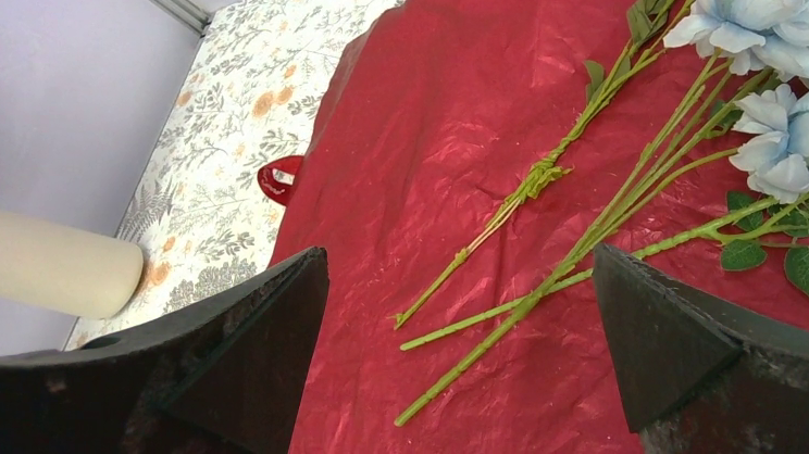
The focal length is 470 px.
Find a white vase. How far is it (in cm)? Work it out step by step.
Pixel: (69, 269)
Edges: (52, 308), (72, 228)
Size in pixels = √((72 - 52)² + (308 - 228)²) = 82 px
Physical size ≈ 9.2 cm
Distance from the camera = focal length × physical size / size in pixels = 470 × 9.2 / 82 = 52.7 cm
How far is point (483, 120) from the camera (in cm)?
39.3
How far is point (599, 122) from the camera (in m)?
0.347
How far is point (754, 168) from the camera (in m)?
0.237
